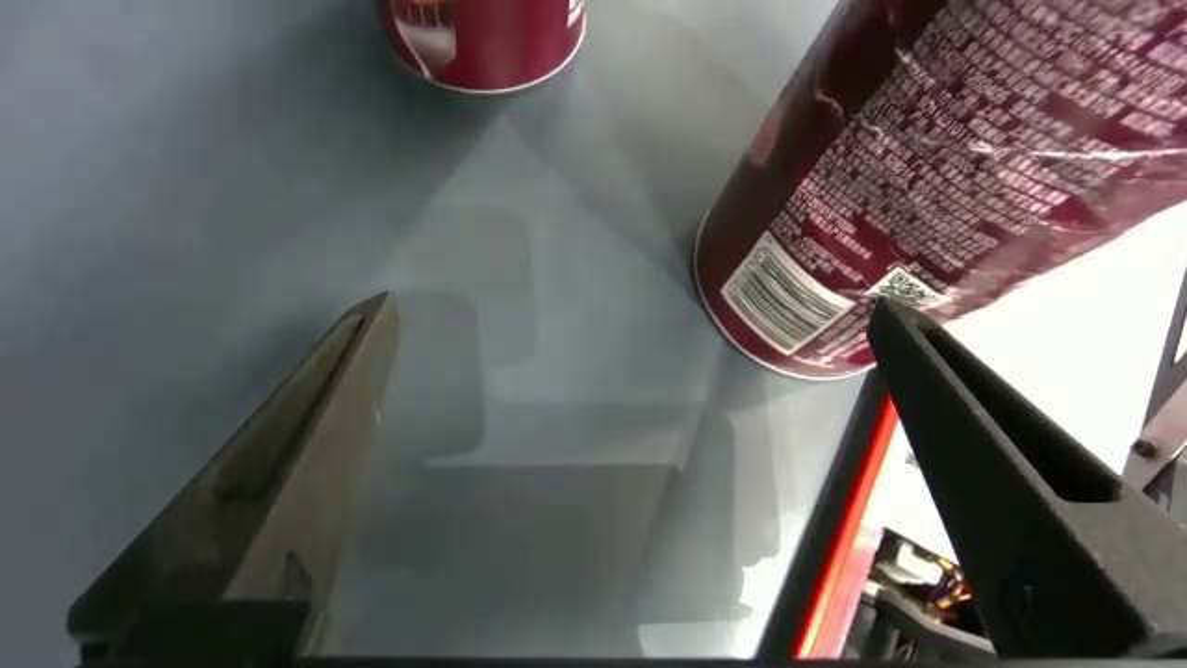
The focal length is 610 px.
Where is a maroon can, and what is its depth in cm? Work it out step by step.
Pixel: (479, 45)
Endpoints: (392, 46), (579, 46)
Size in pixels = 579 − 392 = 187 px
Actual size ≈ 5.2 cm
Distance from the camera = focal length × actual size ÷ size in pixels = 610 × 5.2 ÷ 187 = 17.0 cm
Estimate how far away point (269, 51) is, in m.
0.178
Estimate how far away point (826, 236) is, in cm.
11.9
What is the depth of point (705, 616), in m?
0.141
